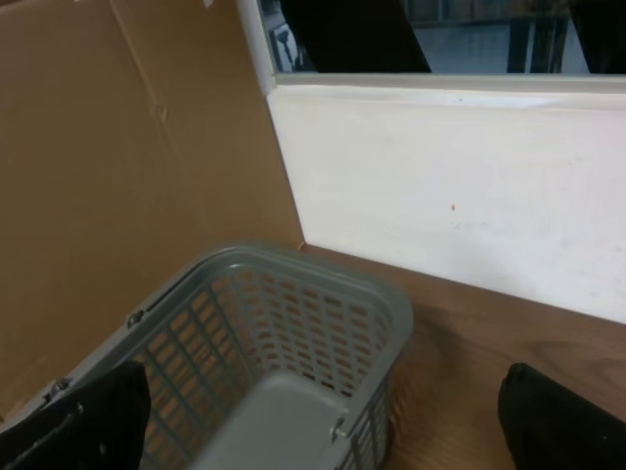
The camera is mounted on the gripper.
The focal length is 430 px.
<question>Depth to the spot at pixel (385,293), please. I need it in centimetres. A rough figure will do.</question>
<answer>45</answer>
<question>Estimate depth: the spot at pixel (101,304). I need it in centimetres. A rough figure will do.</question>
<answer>60</answer>
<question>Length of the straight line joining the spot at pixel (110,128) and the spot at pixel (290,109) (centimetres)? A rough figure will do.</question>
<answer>33</answer>
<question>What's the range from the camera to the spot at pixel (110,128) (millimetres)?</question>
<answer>558</answer>
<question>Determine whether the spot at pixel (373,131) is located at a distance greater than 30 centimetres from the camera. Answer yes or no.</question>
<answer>Yes</answer>
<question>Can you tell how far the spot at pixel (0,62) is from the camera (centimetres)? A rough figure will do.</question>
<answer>45</answer>
